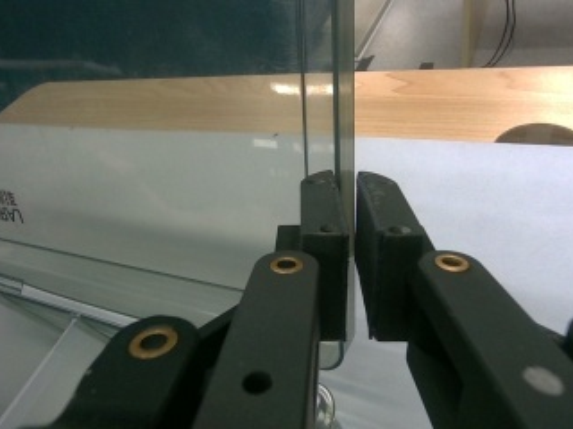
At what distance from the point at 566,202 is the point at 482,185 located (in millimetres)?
35

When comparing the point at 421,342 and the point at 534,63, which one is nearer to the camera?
the point at 421,342

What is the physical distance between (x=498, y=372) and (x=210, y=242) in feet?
0.430

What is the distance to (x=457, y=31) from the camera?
1.545 meters

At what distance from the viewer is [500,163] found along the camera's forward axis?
0.598ft

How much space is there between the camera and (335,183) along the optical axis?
105 mm

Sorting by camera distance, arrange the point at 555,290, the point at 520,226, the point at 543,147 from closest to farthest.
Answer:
1. the point at 555,290
2. the point at 520,226
3. the point at 543,147

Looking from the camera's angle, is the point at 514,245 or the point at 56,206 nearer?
the point at 514,245

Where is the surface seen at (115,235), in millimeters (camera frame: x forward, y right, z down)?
(185, -78, 9)

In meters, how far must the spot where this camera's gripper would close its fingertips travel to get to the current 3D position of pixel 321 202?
0.023

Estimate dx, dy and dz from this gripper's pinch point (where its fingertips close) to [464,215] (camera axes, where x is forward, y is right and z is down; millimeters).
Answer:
(59, 63, -8)

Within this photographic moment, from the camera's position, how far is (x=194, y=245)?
16.8 cm

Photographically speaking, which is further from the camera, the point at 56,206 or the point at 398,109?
the point at 398,109

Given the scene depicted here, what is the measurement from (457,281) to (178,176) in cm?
11.9

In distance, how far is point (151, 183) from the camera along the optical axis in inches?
6.56

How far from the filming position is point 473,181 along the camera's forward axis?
7.12 inches

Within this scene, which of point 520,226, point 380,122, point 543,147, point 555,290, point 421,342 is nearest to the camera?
point 421,342

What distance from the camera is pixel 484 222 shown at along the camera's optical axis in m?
0.165

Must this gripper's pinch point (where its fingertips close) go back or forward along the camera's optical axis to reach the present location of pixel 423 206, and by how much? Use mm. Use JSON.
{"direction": "forward", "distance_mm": 69}

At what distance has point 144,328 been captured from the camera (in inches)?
2.51

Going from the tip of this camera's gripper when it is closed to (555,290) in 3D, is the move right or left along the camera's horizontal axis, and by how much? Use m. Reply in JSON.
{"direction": "right", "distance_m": 0.083}

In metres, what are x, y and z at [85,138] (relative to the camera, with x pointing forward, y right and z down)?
(0.173, -0.085, -0.032)

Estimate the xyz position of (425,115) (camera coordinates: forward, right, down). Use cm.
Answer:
(25.4, 9.3, -6.7)

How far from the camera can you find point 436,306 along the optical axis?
2.58 inches

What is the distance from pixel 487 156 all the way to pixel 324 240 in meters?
0.147

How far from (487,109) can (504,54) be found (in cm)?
137.6

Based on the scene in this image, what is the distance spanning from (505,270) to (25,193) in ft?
0.726
